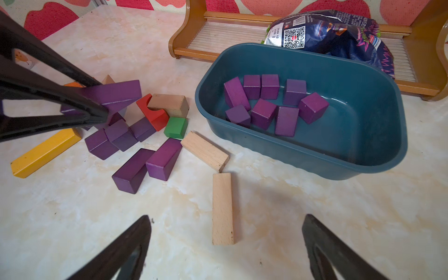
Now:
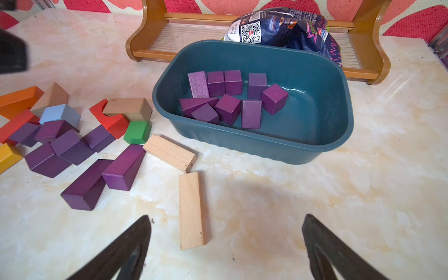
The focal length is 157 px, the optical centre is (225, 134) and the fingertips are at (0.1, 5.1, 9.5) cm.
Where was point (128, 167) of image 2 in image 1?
[167, 159]
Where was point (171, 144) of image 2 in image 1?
[206, 143]
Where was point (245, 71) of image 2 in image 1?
[283, 77]
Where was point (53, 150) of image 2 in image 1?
[107, 136]
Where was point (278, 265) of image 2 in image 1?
[305, 279]
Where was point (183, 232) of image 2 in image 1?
[215, 228]
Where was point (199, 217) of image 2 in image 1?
[230, 217]
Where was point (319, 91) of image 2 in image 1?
[363, 104]
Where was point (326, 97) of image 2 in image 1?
[373, 112]
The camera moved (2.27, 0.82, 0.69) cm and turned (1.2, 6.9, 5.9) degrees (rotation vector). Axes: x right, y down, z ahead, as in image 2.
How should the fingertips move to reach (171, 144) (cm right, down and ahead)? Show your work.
Same point in image 1: (206, 143)
Lens distortion: small
Corrected for the turn = (206, 143) rotated by (-1.2, -6.9, -5.9) degrees = (188, 149)
Disparity in x = 188 - 171 = 17 px
Pixels from centre = 188 - 225 = -37 px
Depth = (focal length · move right - pixels from centre · move ahead) / disparity = (157 · 2.27 - (-37) · 0.69) / 17 = (356.39 - (-25.53)) / 17 = 381.92 / 17 = 22.5 cm
Right of the camera = (x - centre x) · depth / focal length = (171 - 225) · 22.5 / 157 = -7.7 cm
Down from the camera = (y - centre y) · depth / focal length = (144 - 134) · 22.5 / 157 = 1.4 cm
Offset = (right, down, depth) - fingertips = (-7.7, 1.4, 22.5) - (0.1, 5.1, 9.5) = (-7.8, -3.7, 13.0) cm
Would closing now pinch that exact spot? no
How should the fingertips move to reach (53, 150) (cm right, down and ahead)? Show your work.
Same point in image 1: (107, 136)
Lens distortion: small
Corrected for the turn = (107, 136) rotated by (-1.2, -6.9, -5.9) degrees = (75, 154)
Disparity in x = 75 - 53 = 22 px
Pixels from centre = 75 - 225 = -150 px
Depth = (focal length · move right - pixels from centre · move ahead) / disparity = (157 · 2.27 - (-150) · 0.69) / 22 = (356.39 - (-103.5)) / 22 = 459.89 / 22 = 20.9 cm
Right of the camera = (x - centre x) · depth / focal length = (53 - 225) · 20.9 / 157 = -22.9 cm
Down from the camera = (y - centre y) · depth / focal length = (150 - 134) · 20.9 / 157 = 2.1 cm
Offset = (right, down, depth) - fingertips = (-22.9, 2.1, 20.9) - (0.1, 5.1, 9.5) = (-23.0, -3.0, 11.4) cm
Would closing now pinch that exact spot? no
